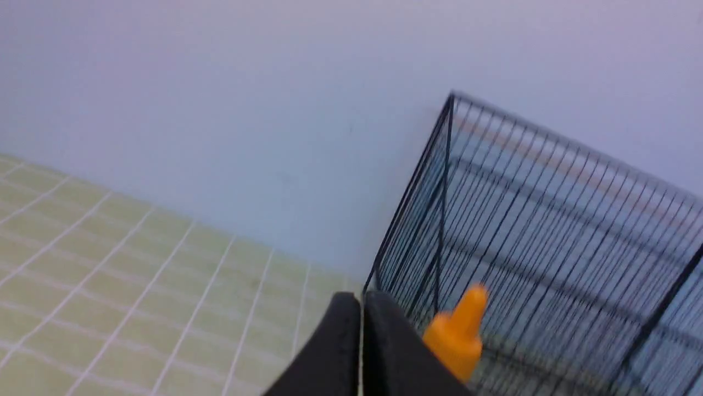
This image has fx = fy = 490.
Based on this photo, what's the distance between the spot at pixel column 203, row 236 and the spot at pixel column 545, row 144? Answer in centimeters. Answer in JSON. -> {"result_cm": 42.0}
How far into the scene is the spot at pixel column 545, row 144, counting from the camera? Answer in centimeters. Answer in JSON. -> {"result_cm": 55.9}
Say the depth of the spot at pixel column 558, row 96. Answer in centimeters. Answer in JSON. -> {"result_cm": 54.5}
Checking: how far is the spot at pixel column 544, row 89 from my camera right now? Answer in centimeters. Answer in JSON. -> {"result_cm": 54.3}
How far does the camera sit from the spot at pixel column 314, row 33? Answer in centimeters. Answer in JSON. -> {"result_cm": 52.1}
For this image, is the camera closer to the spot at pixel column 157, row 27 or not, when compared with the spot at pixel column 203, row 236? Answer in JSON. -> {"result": true}
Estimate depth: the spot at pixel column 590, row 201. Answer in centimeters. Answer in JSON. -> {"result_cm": 58.1}
